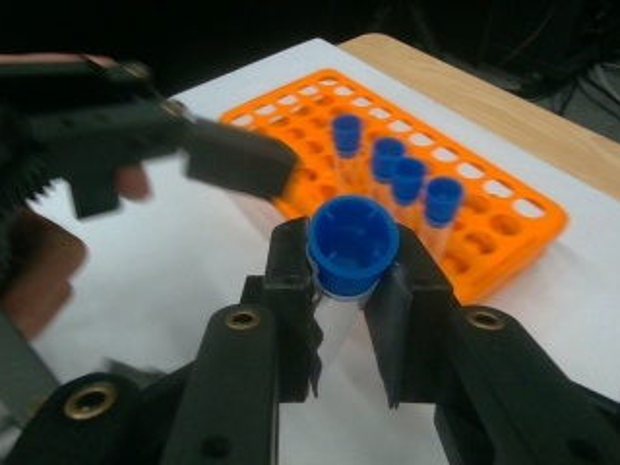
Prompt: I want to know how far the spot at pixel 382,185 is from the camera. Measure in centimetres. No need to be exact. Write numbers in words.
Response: Twenty-one centimetres

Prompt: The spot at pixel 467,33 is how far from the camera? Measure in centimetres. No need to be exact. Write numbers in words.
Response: One hundred thirty-five centimetres

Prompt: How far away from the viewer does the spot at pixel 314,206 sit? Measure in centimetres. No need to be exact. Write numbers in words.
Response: Twenty-seven centimetres

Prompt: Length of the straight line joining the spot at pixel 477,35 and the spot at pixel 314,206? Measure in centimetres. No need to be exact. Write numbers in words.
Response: One hundred thirty-three centimetres

